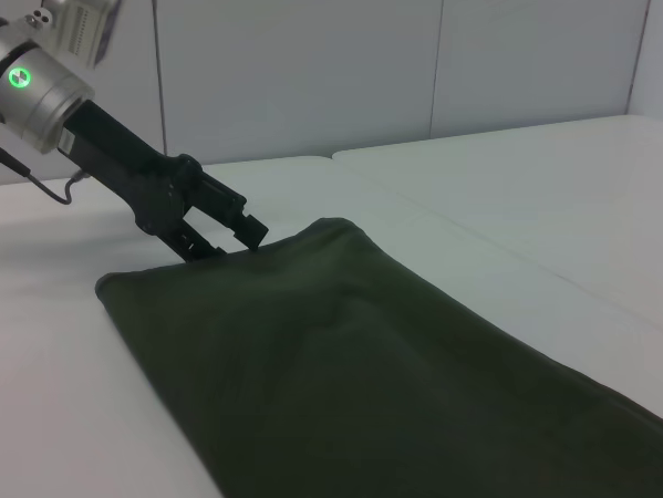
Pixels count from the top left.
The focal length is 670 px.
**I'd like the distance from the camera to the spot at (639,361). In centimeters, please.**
43.5cm

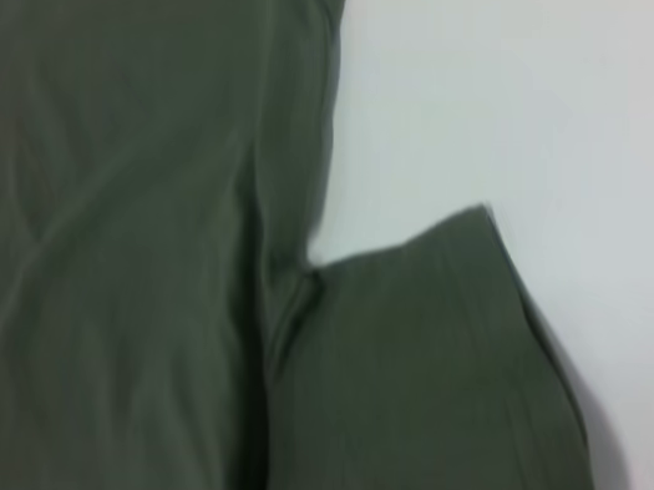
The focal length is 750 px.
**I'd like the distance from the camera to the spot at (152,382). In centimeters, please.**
34.0cm

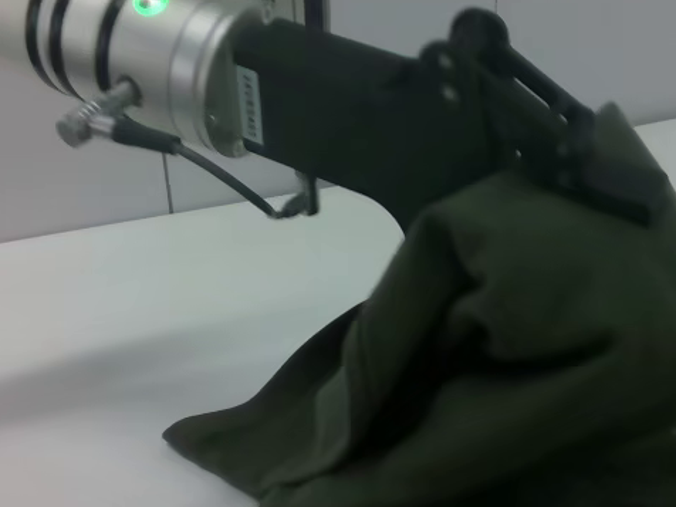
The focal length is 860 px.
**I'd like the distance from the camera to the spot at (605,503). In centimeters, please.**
37.2cm

